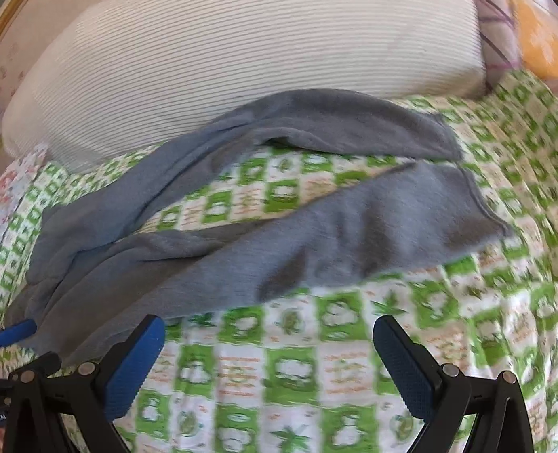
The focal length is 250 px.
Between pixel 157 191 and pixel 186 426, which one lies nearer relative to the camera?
pixel 186 426

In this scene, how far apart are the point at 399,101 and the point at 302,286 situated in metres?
0.366

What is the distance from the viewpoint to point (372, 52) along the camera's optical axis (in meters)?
0.391

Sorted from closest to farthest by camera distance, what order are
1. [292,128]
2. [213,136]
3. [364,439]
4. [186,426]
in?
[364,439], [186,426], [292,128], [213,136]

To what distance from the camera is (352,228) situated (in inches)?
8.22

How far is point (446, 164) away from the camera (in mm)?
249

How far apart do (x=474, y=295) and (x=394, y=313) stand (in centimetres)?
7.8

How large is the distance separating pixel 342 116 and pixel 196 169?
22.5cm

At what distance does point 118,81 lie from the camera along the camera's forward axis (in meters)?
0.414

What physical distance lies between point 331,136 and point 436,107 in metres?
0.226

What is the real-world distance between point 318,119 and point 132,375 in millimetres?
363

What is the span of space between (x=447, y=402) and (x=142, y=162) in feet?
1.465

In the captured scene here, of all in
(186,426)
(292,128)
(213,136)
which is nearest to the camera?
(186,426)

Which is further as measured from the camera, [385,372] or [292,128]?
[292,128]

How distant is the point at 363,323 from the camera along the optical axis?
0.171 m

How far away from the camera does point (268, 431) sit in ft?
0.421

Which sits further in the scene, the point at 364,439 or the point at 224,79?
the point at 224,79

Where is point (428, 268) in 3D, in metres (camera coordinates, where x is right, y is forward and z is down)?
(0.130, 0.184, 0.034)

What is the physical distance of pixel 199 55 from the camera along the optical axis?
0.402 meters

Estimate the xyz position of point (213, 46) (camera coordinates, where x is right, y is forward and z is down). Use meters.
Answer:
(-0.126, 0.389, -0.363)

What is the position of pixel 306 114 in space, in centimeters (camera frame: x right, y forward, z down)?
(4.3, 35.2, -17.2)

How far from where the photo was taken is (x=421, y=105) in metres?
0.343

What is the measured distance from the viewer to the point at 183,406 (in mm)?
150
